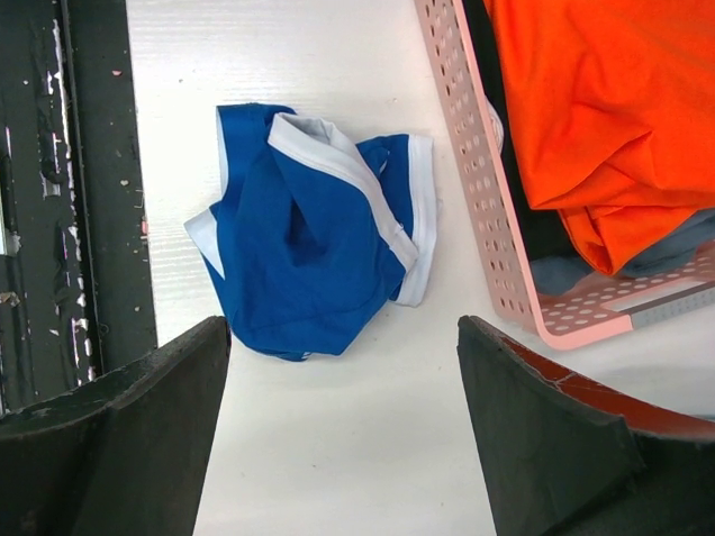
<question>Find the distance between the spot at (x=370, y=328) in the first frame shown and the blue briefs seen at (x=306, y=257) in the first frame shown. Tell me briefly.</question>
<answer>About 10.1 centimeters apart.</answer>
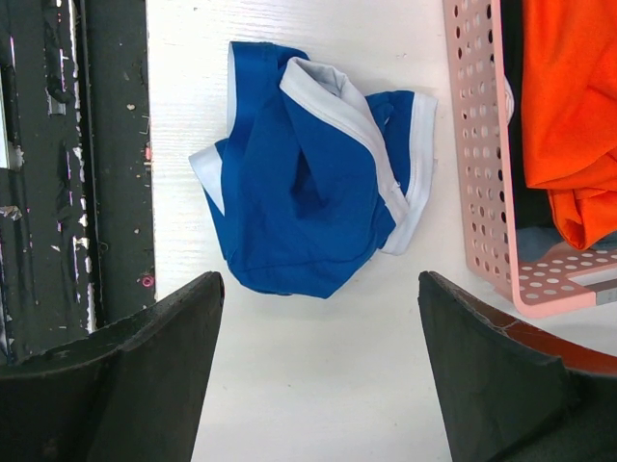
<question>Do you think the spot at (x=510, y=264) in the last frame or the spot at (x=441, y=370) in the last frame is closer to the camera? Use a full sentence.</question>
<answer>The spot at (x=441, y=370) in the last frame is nearer the lens.</answer>
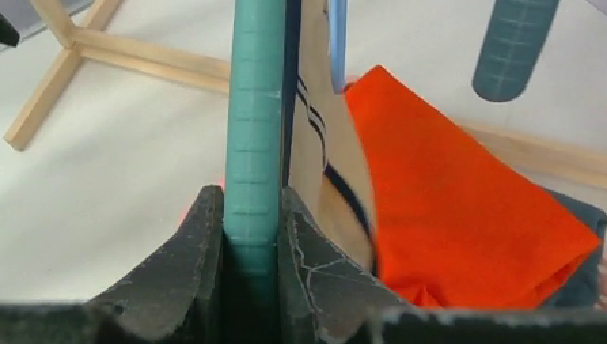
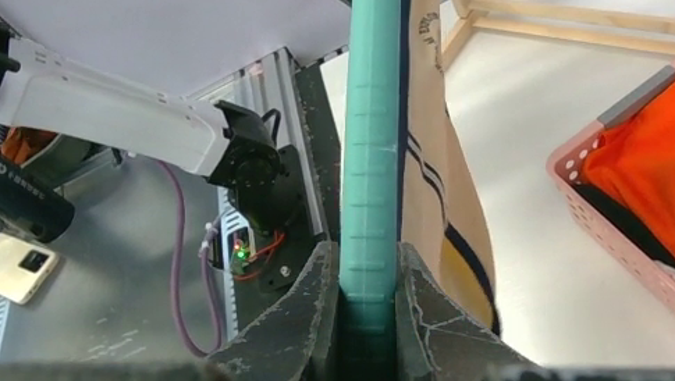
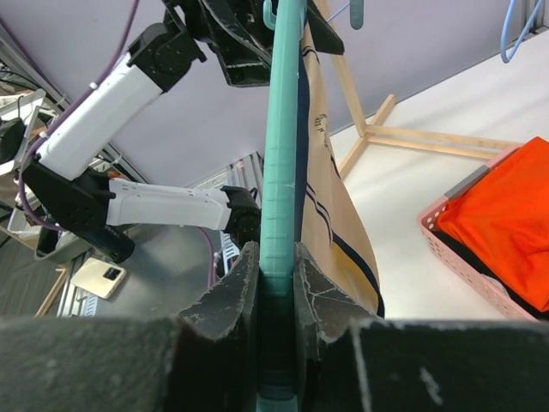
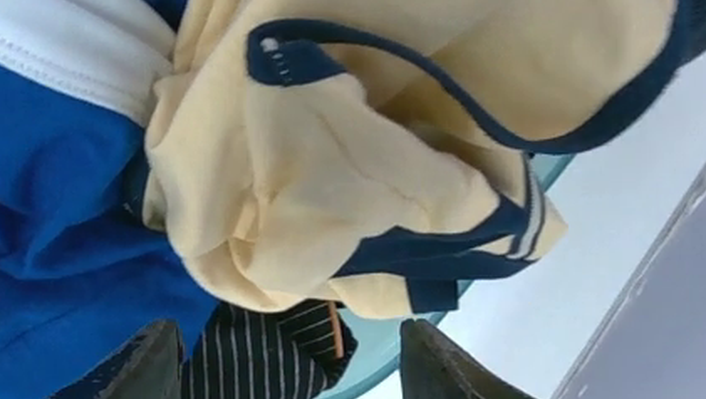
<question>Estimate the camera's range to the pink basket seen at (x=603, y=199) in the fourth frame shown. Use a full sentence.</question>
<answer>The camera is 48.2 centimeters from the pink basket seen at (x=603, y=199) in the fourth frame shown.</answer>
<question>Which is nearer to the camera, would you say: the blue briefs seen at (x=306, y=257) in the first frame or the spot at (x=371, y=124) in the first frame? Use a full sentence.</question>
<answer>That would be the blue briefs seen at (x=306, y=257) in the first frame.</answer>
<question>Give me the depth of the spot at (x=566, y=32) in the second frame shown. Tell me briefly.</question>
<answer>24.2 centimeters, roughly.</answer>
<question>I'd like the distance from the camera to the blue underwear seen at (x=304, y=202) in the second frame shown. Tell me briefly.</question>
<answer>Depth: 27.2 centimeters.</answer>
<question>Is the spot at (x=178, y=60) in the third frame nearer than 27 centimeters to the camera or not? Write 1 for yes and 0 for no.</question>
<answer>0</answer>
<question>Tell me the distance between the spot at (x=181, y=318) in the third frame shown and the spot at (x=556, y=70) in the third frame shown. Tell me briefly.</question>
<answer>Estimated: 61.4 centimeters.</answer>
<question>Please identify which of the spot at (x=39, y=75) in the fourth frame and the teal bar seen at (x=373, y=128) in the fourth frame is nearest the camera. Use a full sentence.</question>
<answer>The teal bar seen at (x=373, y=128) in the fourth frame is closer.</answer>
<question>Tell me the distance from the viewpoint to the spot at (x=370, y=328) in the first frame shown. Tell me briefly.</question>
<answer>Roughly 37.8 centimeters.</answer>
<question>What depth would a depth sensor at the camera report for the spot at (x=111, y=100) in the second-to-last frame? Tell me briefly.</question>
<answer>46.5 centimeters or so.</answer>
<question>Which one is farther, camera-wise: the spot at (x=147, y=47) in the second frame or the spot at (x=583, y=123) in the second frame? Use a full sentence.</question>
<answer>The spot at (x=147, y=47) in the second frame is further away.</answer>
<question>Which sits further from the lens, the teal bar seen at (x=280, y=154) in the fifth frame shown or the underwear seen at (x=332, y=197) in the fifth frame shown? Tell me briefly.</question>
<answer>Farther: the underwear</answer>
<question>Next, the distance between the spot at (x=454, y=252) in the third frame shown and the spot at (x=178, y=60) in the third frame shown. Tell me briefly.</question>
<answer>It comes to 36.0 centimeters.</answer>
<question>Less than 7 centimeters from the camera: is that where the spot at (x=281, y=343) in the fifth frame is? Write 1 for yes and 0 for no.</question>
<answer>0</answer>
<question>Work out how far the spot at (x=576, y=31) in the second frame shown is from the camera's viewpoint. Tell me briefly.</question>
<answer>Somewhere near 24.0 centimeters.</answer>
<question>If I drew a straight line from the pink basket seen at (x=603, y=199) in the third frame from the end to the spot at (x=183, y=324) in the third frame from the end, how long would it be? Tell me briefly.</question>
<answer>It's about 46.1 centimeters.</answer>
